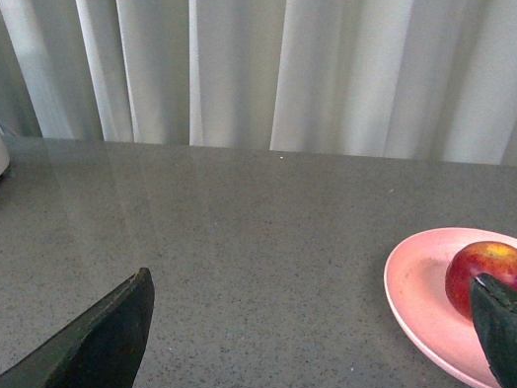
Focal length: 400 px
Which side of the fingers is the plate located at 415,268 on, and how far over? In inches, please. Count right as positive. 6.2
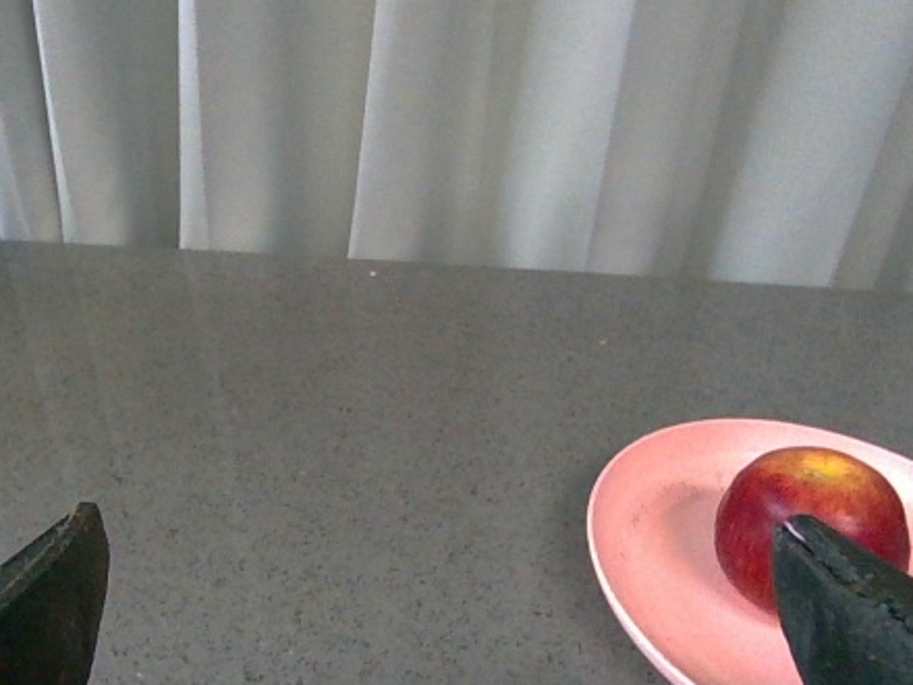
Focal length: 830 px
Which side of the fingers is the apple located at 820,482 on, and how far over? In inches, please. Use signs: + is right. 7.9
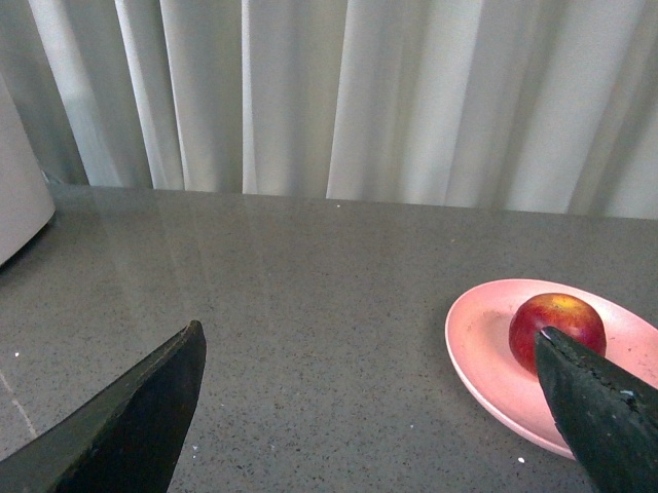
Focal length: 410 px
Which side of the fingers is the plate located at 478,318 on, and how far over? In inches, please. Count right as positive. 6.2
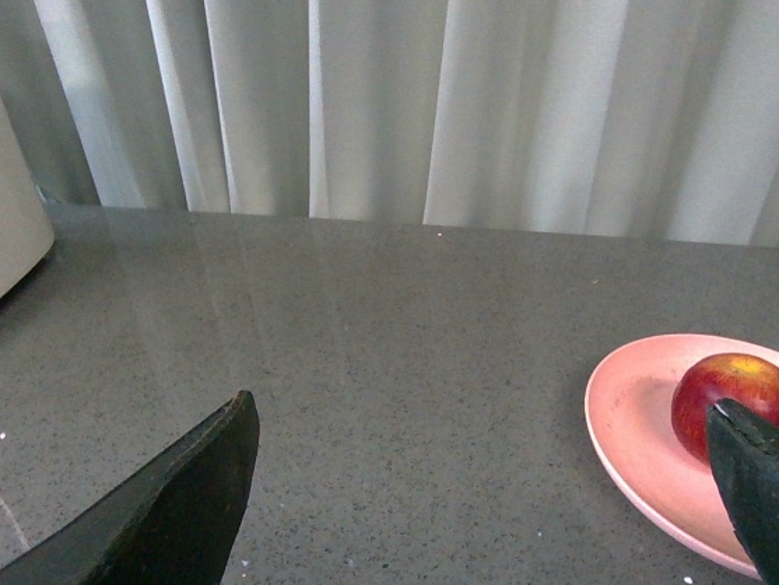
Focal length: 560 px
Which side of the fingers is the apple located at 741,377 on, and how far over? In inches, please. Use signs: + is right. 7.9
